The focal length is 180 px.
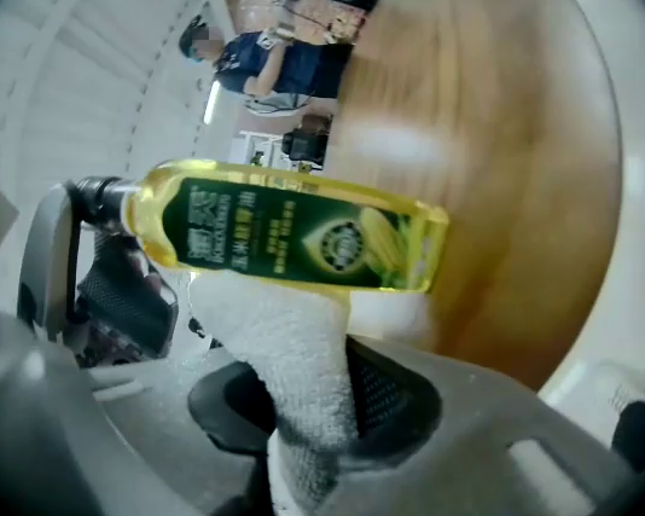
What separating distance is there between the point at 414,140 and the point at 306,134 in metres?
2.975

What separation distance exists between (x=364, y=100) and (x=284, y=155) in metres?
3.151

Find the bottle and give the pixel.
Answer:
(295, 235)

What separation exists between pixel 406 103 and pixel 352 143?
16.3cm

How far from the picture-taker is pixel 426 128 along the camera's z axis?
0.312 feet

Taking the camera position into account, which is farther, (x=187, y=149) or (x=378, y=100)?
(x=187, y=149)

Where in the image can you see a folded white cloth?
[286,351]

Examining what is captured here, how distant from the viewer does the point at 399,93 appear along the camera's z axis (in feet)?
0.411

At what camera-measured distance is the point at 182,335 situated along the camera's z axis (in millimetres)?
2929

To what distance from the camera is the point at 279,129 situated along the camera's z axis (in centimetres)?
475.4

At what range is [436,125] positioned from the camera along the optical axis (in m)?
0.086

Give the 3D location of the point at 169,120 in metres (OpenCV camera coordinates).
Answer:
(-2.264, -1.986, 1.773)

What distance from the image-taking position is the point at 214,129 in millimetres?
2876

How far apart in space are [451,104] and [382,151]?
0.308ft

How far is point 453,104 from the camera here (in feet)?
0.227

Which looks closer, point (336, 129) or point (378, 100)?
point (378, 100)

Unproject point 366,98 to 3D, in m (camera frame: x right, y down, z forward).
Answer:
(0.066, -0.233, 0.208)

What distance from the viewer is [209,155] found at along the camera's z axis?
9.875 feet

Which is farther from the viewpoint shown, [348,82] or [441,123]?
[348,82]
